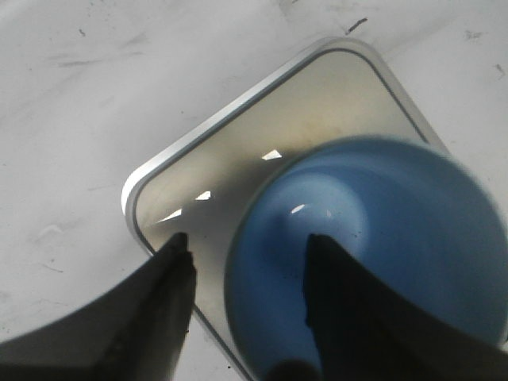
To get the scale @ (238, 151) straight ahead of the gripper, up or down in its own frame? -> Up.
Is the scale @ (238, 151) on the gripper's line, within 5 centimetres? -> Yes.
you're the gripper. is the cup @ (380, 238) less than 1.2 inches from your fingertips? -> No.
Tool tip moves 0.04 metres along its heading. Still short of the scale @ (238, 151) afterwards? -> Yes.
